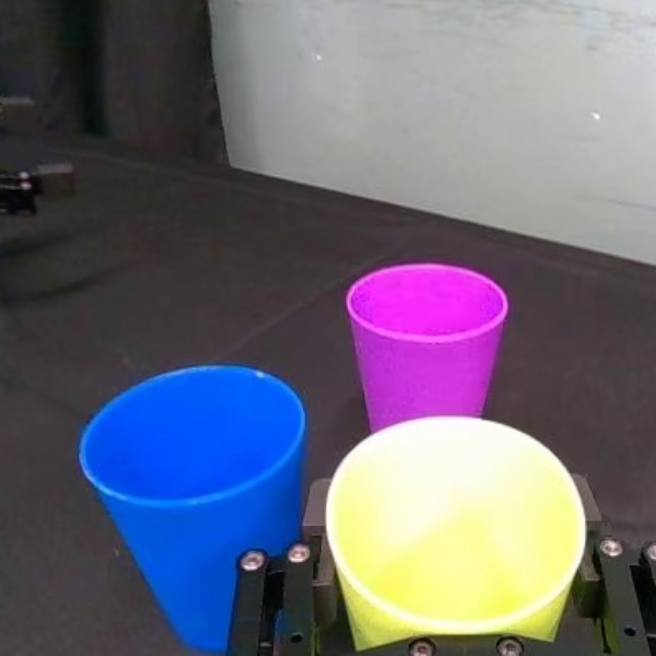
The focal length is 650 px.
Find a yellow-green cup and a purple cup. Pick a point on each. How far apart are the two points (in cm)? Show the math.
Yellow-green cup: pixel (457, 536), depth ≈ 19.0 cm
Purple cup: pixel (424, 320), depth ≈ 29.7 cm
Difference in the image plane ≈ 7.1 cm
Depth difference = 29.7 - 19.0 = 10.7 cm
Total distance = sqrt(difference in the image plane^2 + depth difference^2) = sqrt(7.1^2 + 10.7^2) = 12.8 cm
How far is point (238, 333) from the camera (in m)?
0.395
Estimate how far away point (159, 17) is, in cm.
81.3
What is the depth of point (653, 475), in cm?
29.2
